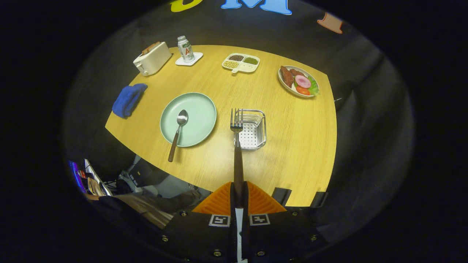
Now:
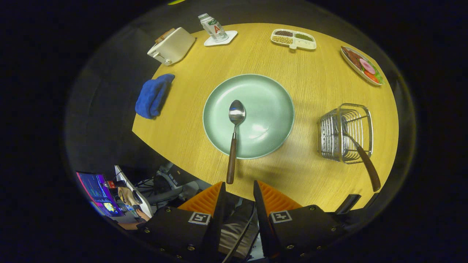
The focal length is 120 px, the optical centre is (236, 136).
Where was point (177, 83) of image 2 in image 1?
[148, 92]
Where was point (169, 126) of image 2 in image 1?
[137, 124]
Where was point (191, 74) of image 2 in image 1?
[159, 87]
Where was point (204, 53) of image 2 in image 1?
[173, 70]
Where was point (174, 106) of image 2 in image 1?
[143, 110]
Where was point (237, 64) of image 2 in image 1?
[191, 84]
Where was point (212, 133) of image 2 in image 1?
[165, 130]
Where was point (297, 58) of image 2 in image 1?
[234, 80]
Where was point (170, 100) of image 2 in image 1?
[141, 105]
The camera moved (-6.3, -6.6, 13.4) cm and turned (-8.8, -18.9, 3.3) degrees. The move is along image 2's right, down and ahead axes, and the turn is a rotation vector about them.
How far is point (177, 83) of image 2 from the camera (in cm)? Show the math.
Same point in image 1: (148, 92)
Lens distortion: too large to triangulate
Depth ≈ 36.8 cm
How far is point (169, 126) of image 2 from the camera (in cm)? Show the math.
Same point in image 1: (137, 124)
Lens distortion: too large to triangulate
Depth ≈ 35.7 cm
